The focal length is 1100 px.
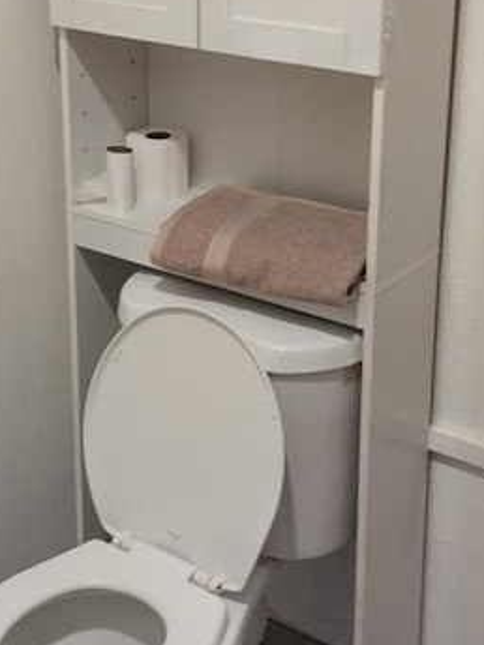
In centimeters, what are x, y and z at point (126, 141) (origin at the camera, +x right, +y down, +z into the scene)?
(-20, -31, 183)

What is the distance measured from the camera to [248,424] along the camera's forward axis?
64.0 inches

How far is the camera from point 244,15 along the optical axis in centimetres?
145

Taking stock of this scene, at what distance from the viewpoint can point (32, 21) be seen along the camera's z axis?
5.58ft

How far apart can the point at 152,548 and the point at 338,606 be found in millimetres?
459

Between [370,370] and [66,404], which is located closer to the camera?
[370,370]

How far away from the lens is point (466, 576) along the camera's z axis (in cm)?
185

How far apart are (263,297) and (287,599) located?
0.70 metres

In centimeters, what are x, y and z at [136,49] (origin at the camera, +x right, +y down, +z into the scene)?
(-18, -47, 183)

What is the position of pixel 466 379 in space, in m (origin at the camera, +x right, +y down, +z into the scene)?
(0.34, 0.08, 1.73)

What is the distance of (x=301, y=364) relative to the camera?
158cm

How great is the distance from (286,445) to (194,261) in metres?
0.30

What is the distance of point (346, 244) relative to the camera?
5.05 ft

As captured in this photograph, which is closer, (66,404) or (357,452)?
(357,452)

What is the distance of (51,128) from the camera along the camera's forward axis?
70.6 inches

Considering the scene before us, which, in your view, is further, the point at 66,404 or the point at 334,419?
the point at 66,404

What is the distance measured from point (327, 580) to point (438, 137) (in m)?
0.85

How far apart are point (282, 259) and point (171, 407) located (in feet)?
1.01

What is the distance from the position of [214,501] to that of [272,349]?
255 millimetres

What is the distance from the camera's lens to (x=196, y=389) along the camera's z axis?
5.44 ft

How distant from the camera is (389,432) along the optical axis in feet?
5.43
